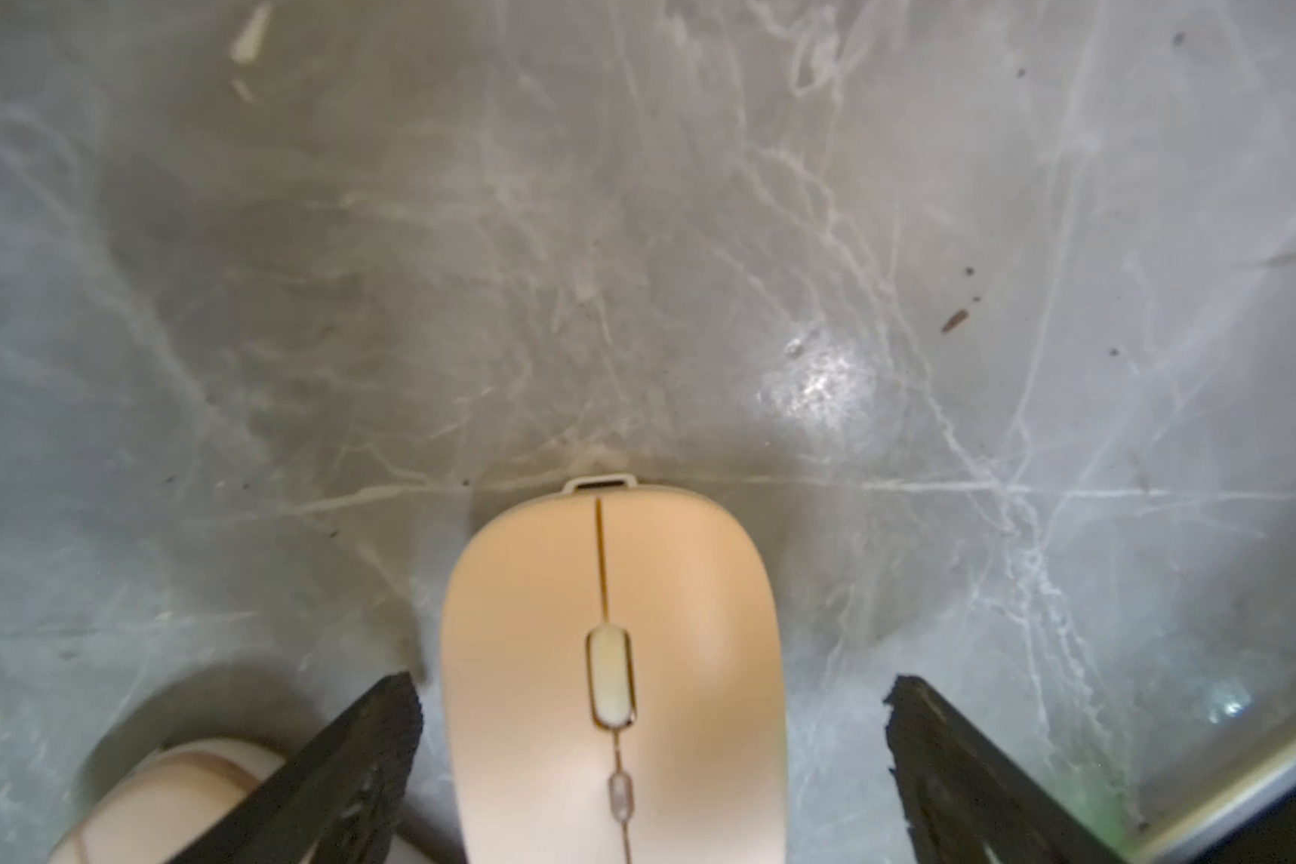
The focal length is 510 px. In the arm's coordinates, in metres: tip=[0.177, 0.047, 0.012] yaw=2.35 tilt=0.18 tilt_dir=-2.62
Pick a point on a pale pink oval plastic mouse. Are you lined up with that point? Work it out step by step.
Pale pink oval plastic mouse: pixel (669, 790)
Going straight down, the gripper lands at: (641, 703)
Error right in the picture ≈ 0.004 m
Error up in the picture ≈ -0.004 m
Picture right, in the arm's axes = (cos(yaw), sin(yaw)) = (cos(2.35), sin(2.35)) = (-0.703, 0.711)
Picture up, in the arm's axes = (-sin(yaw), cos(yaw)) = (-0.711, -0.703)
Move = error right * picture right + error up * picture up = 0.004 * (-0.703, 0.711) + (-0.004) * (-0.711, -0.703) = (0.000, 0.006) m
Goal = tip + move = (0.177, 0.047) + (0.000, 0.006) = (0.177, 0.053) m
Distance to move = sqrt(0.000^2 + 0.006^2) = 0.006 m
Lined up (within 0.02 m)? 0.006 < 0.02, so yes
